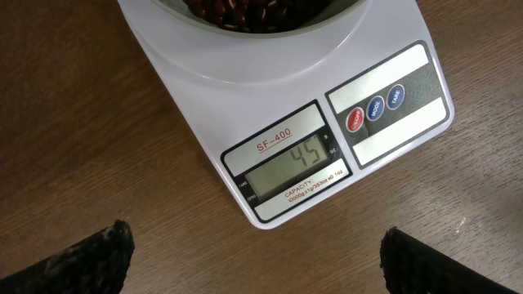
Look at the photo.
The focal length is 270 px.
Where's the scale located at (309, 102) relative to the claw, left or right? Tell me briefly.
The scale located at (309, 102)? right.
Along the line the hand is pointing, how far ahead of the fingertips does the scale located at (309, 102) lie? Tell me briefly.
I'd say 3.3 inches.
The scale located at (309, 102) - up or down from the gripper axis in the wrist image? Tell me briefly.
Up.
